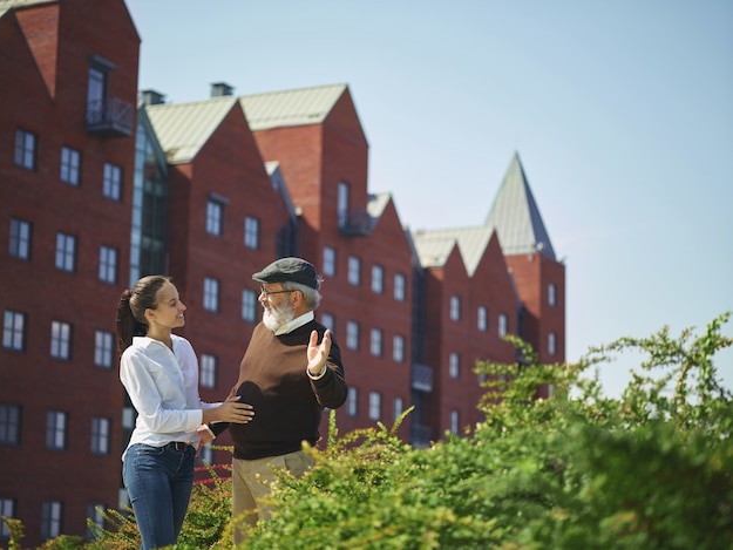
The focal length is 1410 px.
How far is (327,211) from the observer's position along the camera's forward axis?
57437 mm

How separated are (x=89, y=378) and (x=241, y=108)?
13970 mm

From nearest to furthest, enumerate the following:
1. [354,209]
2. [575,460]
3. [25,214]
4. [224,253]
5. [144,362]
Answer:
[575,460] → [144,362] → [25,214] → [224,253] → [354,209]

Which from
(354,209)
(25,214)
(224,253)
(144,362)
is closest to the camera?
(144,362)

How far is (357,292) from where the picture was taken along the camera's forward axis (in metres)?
59.6

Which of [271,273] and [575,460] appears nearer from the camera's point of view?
[575,460]

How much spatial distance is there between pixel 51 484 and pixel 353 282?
20848mm

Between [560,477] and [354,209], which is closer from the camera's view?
[560,477]

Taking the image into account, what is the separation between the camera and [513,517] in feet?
16.8

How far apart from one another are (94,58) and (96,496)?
13877 mm

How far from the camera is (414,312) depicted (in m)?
67.1

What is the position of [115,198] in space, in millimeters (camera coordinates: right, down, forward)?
(-8155, -2477, 45653)

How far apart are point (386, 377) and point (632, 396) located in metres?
56.1

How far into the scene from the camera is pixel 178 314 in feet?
26.4

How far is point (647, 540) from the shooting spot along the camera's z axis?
4.29 metres

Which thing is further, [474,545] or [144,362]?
[144,362]

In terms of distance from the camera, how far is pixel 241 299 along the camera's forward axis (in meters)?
51.1

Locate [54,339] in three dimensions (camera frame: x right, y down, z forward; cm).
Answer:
(-941, 195, 4237)

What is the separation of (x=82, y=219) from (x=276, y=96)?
17.9 meters

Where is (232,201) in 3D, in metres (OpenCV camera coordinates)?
(-4.89, -2.70, 51.37)

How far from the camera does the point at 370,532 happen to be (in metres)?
5.14

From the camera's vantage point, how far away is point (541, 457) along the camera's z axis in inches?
206

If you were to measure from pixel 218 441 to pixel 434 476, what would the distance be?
42.4 meters
